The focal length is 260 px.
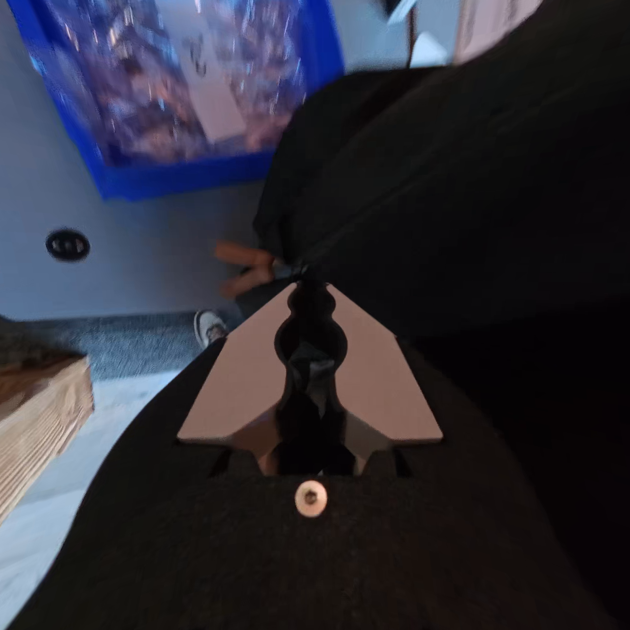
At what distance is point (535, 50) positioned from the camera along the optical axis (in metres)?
0.095

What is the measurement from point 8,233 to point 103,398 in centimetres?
82.5

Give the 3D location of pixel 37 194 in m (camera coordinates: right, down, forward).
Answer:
(-0.279, -0.121, 0.266)

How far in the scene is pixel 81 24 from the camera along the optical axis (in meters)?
0.238

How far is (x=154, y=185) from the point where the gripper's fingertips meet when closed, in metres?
0.232

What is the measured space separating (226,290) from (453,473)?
20.1 cm

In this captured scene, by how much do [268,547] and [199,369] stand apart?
0.053m

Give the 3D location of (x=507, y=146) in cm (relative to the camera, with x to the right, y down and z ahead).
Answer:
(7.5, -6.6, 10.4)

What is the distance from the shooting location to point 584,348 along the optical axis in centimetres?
13.5

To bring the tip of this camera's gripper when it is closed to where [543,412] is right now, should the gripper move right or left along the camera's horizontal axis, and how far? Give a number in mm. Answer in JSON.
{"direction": "right", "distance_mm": 135}

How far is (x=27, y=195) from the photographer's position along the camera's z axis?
10.34 inches

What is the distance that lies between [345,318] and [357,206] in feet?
0.230

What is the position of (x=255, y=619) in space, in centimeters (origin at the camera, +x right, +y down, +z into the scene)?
(-0.8, 4.3, 3.7)

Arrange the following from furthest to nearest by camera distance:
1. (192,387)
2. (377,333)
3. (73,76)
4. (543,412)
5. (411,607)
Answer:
(73,76) > (543,412) > (377,333) > (192,387) > (411,607)

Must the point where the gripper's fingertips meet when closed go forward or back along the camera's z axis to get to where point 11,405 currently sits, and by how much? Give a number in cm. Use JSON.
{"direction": "forward", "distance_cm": 30.2}

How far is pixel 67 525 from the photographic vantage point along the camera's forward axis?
84.2cm

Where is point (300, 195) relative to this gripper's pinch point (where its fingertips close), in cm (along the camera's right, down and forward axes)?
(-1.1, -6.9, 3.3)

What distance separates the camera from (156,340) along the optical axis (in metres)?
0.949

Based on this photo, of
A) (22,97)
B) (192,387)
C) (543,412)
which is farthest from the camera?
(22,97)

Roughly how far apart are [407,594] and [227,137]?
38.9 centimetres

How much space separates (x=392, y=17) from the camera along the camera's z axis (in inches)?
18.05

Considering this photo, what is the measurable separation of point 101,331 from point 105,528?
1.061 m

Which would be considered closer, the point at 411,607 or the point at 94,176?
the point at 411,607

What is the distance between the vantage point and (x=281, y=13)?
0.301 meters

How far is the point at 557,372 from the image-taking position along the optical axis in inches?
5.84

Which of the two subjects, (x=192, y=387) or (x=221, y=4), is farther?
(x=221, y=4)

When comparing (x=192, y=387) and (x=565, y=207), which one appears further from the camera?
(x=565, y=207)
